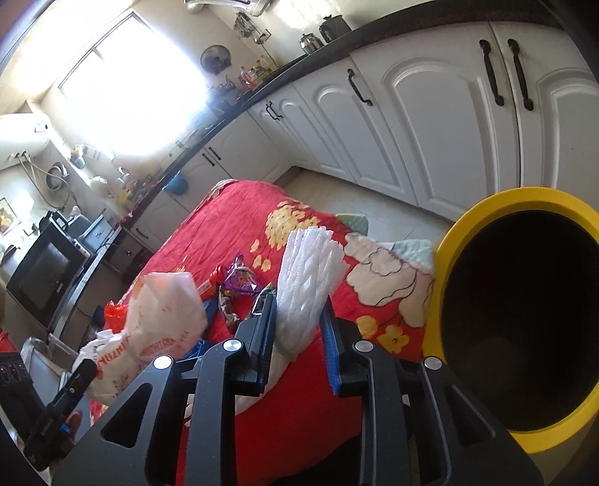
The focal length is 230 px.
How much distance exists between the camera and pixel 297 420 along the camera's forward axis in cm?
13.4

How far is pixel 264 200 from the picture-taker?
0.36m

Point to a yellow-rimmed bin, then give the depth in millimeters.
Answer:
(449, 262), 196 millimeters

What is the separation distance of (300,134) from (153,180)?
4.894 feet

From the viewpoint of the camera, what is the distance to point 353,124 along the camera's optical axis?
712 mm

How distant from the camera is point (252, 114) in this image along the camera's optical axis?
1.44 m

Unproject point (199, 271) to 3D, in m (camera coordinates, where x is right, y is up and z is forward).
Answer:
(-0.168, -0.045, 0.366)

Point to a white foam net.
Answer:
(311,262)

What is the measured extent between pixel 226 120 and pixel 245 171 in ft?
1.38

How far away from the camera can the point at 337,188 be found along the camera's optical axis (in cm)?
133.1

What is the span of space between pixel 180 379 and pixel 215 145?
1.69 m

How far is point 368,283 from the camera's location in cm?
17.4

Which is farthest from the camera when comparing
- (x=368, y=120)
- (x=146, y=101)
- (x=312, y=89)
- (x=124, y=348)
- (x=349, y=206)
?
(x=146, y=101)

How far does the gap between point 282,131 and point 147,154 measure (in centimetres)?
136.9

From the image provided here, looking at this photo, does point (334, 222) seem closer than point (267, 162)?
Yes

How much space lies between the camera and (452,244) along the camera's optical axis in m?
0.20

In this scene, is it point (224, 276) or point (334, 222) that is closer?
point (334, 222)

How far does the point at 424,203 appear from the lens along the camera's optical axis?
0.73 m

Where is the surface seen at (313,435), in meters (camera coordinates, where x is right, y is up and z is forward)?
(0.012, -0.143, 0.129)
